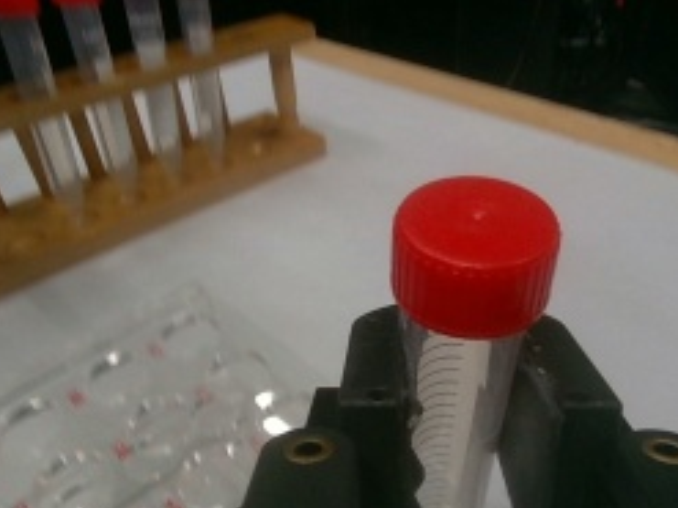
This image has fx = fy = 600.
Suppose the gripper picks items starting from the bottom of the frame and working up. Which of the test tube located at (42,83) or the red screw cap located at (478,229) does it pick second?
[A] the red screw cap
[B] the test tube
B
From the camera's view, the space between the red screw cap located at (478,229) and the test tube lies on which side of the test tube, left or right?
[A] left
[B] right
B
Would the red screw cap located at (478,229) take up more of the picture if it were relocated to the test tube's position?
[A] no
[B] yes
A
If the test tube were turned to face the red screw cap located at (478,229), would it be facing to the left or right in the photo?
[A] left
[B] right
B
If you index the photo as a matrix with rows counted from the top, does the test tube sit in a later row than the red screw cap located at (478,229)?
[A] yes
[B] no
B
Suppose the lens is sharp at the distance of the test tube. Is the red screw cap located at (478,229) blurry from being in front of the focus or behind the focus?
[A] behind the focus
[B] in front of the focus
B
